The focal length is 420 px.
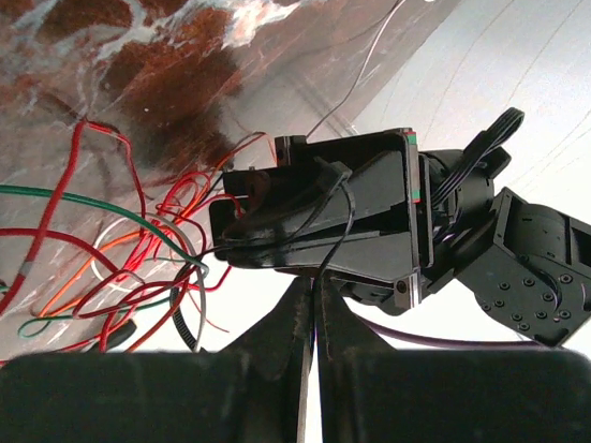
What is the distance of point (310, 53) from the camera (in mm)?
209

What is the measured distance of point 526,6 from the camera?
0.49 m

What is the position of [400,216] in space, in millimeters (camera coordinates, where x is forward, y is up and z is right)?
(172, 2, 43)

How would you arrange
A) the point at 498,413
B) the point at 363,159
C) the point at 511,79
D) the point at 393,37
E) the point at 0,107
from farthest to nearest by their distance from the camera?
1. the point at 511,79
2. the point at 393,37
3. the point at 363,159
4. the point at 0,107
5. the point at 498,413

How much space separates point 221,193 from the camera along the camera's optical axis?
0.30 meters

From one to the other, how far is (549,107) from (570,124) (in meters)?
0.03

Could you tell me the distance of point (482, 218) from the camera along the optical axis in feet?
0.85

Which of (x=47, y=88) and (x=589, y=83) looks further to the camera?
(x=589, y=83)

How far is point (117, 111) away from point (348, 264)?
3.61 inches

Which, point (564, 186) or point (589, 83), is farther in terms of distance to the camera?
point (564, 186)

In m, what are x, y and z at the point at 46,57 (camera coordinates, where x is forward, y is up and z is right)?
(0.083, 0.031, -0.048)

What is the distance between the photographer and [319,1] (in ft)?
0.53

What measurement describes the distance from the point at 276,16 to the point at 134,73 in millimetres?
57

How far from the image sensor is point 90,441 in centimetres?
3.1

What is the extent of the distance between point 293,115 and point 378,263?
170 mm

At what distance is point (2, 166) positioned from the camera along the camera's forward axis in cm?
10.3

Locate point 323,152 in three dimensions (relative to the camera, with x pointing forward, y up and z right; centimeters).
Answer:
(20.5, 3.3, 1.4)

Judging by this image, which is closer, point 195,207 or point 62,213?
point 62,213

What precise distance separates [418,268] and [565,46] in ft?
1.52

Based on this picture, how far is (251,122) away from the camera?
23.6 centimetres

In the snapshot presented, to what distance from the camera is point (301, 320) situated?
10.1cm

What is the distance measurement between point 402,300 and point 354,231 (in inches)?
2.39

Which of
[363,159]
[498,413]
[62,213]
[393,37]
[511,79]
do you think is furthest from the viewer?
[511,79]
